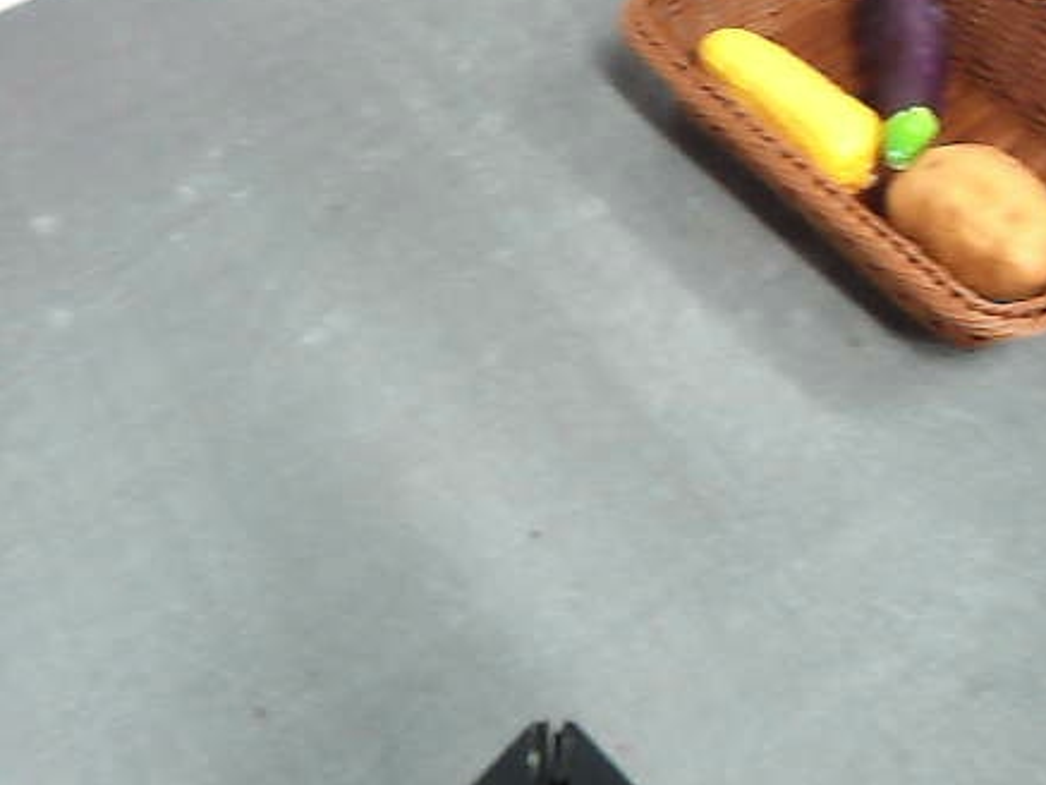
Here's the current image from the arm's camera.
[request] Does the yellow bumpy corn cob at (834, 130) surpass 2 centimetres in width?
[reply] Yes.
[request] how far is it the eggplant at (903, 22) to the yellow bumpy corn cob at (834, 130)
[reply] ~9.6 centimetres.
